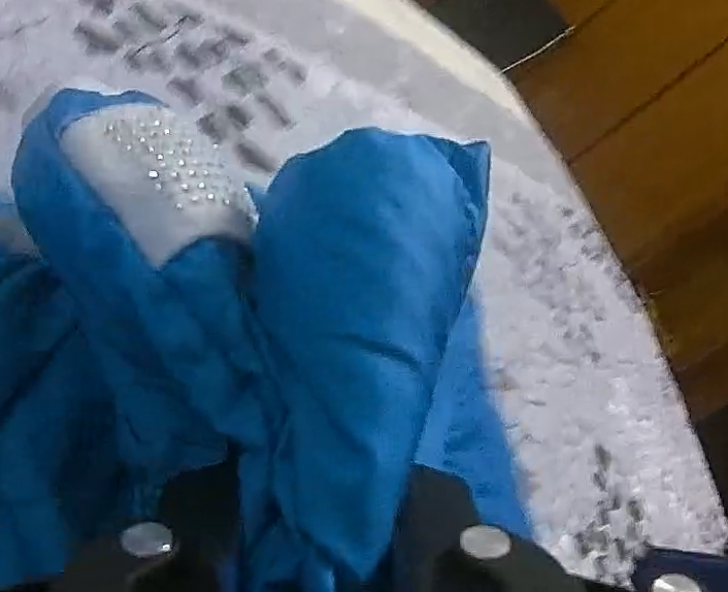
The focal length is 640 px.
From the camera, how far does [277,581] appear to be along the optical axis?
88 millimetres

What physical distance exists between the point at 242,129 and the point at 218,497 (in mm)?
280

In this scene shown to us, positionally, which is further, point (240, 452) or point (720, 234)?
point (720, 234)

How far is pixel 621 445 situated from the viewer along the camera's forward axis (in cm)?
50.6

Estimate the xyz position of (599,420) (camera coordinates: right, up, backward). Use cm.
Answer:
(19.5, -10.3, -49.5)

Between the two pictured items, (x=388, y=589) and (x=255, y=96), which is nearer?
(x=388, y=589)

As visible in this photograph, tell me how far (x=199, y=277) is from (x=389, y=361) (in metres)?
0.04

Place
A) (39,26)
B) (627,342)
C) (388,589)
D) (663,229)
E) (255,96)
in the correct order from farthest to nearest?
(663,229) > (627,342) > (255,96) > (39,26) > (388,589)

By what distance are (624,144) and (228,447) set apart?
1824mm

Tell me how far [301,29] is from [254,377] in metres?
0.43

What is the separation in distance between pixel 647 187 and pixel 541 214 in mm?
1164

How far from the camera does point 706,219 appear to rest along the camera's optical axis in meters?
1.54

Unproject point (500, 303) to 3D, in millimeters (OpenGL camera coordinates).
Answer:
(101, -6, -463)

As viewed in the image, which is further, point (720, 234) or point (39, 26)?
point (720, 234)

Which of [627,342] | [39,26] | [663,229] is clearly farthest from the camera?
[663,229]

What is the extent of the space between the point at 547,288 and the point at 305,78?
282mm

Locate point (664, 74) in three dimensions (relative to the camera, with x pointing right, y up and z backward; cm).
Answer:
(87.8, 62.5, -161.4)

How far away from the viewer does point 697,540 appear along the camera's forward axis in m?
0.55

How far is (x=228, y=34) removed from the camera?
382mm

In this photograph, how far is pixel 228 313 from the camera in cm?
10.7

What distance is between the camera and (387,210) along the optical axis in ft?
0.34

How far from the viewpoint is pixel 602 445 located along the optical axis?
473 millimetres

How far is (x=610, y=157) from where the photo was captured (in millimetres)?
1714
